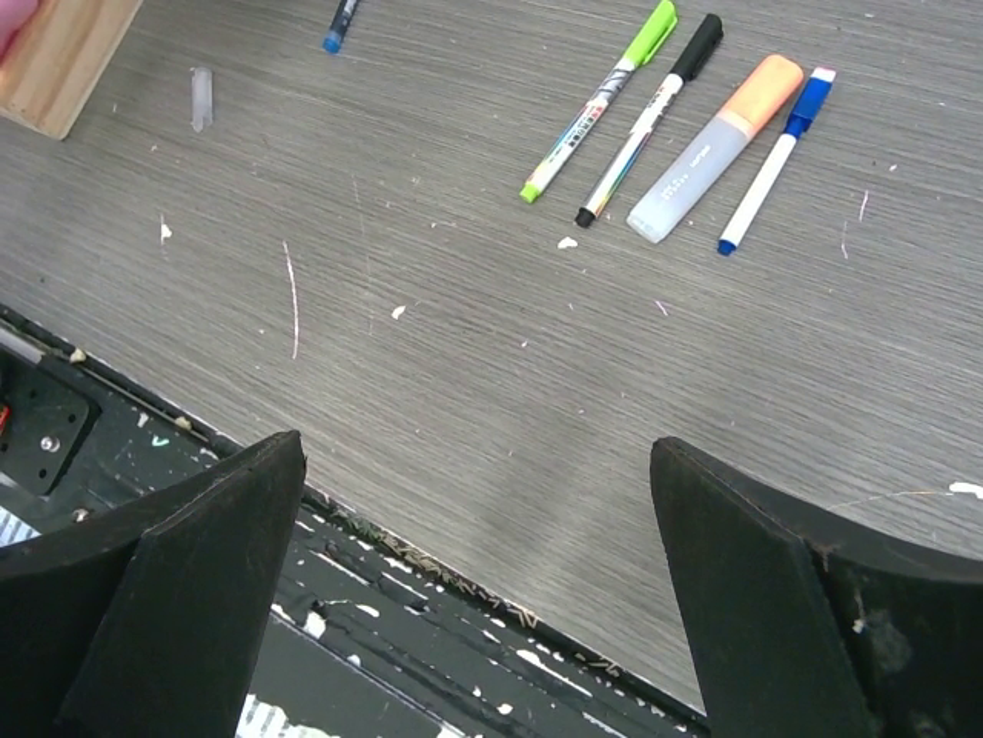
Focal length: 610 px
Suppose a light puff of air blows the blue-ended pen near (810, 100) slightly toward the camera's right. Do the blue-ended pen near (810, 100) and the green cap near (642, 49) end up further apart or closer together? further apart
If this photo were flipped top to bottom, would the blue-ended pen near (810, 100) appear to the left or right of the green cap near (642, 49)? right
